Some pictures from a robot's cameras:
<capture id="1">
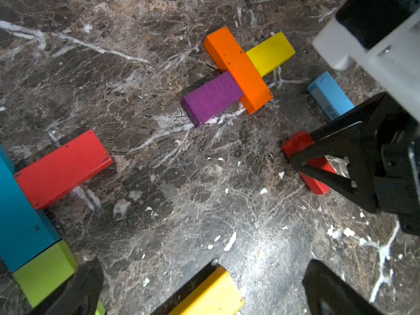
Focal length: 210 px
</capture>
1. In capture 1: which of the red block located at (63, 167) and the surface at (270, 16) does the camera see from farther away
As for the red block located at (63, 167) and the surface at (270, 16), the farther away is the surface at (270, 16).
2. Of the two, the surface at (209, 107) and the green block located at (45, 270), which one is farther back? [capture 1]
Between the surface at (209, 107) and the green block located at (45, 270), the one lying at greater depth is the surface at (209, 107).
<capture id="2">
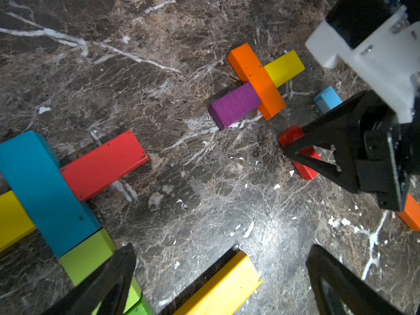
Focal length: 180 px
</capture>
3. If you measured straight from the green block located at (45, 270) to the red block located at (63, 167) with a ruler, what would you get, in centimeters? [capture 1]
The red block located at (63, 167) lies at a distance from the green block located at (45, 270) of about 6.6 cm.
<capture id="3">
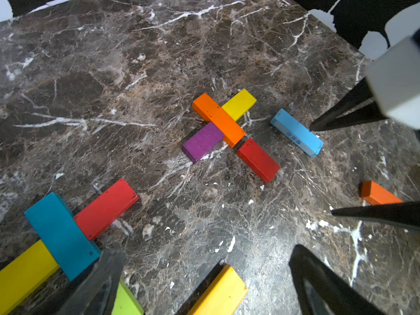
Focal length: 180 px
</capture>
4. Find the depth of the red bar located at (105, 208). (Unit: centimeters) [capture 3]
Relative to the camera, the red bar located at (105, 208) sits at a depth of 19.0 cm.
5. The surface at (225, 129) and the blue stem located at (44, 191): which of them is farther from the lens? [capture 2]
In terms of distance to the camera, between the surface at (225, 129) and the blue stem located at (44, 191) the larger belongs to the surface at (225, 129).
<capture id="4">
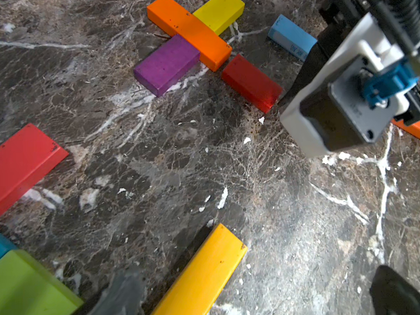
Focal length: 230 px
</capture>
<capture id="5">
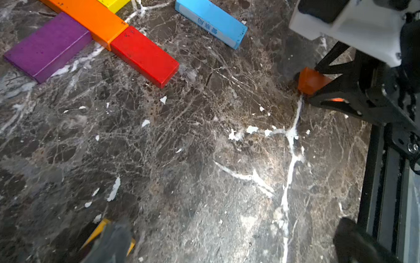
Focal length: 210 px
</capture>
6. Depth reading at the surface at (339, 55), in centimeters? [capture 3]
The picture puts the surface at (339, 55) at a depth of 42.9 cm.
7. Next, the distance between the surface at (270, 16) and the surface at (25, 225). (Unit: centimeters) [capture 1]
distance from the surface at (270, 16) to the surface at (25, 225) is roughly 32.0 cm
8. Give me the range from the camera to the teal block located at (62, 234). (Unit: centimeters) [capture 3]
Looking through the camera, the teal block located at (62, 234) is about 17.3 cm away.
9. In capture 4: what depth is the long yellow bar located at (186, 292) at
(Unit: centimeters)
The distance from the camera to the long yellow bar located at (186, 292) is 17.4 cm.
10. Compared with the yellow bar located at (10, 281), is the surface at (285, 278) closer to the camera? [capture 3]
No.
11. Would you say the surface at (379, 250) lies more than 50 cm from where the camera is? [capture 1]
No.
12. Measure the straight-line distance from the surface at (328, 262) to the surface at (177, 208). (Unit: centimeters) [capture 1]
The Euclidean distance from the surface at (328, 262) to the surface at (177, 208) measures 16.8 cm.
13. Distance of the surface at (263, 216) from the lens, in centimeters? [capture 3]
The distance between the camera and the surface at (263, 216) comes out to 24.6 cm.
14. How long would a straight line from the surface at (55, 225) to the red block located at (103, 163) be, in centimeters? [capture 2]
Straight-line distance, the surface at (55, 225) to the red block located at (103, 163): 5.2 cm.
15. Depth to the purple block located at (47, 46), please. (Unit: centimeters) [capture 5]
The picture puts the purple block located at (47, 46) at a depth of 18.7 cm.
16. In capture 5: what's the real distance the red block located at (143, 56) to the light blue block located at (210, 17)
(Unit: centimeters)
The distance of the red block located at (143, 56) from the light blue block located at (210, 17) is about 9.1 cm.
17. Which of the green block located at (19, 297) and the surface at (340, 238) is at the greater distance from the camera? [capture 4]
Of the green block located at (19, 297) and the surface at (340, 238), the camera is farther from the surface at (340, 238).
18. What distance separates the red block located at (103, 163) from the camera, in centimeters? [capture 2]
The red block located at (103, 163) sits 15.2 cm from the camera.
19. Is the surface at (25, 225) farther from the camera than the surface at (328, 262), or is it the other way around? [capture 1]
Of the surface at (25, 225) and the surface at (328, 262), the more remote from the camera is the surface at (328, 262).
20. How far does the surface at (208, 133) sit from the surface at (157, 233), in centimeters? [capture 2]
The real-world distance between the surface at (157, 233) and the surface at (208, 133) is approximately 10.7 cm.
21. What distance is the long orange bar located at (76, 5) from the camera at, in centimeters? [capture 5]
Relative to the camera, the long orange bar located at (76, 5) sits at a depth of 20.1 cm.
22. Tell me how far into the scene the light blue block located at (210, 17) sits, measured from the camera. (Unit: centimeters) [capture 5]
From the lens, the light blue block located at (210, 17) is about 23.7 cm away.
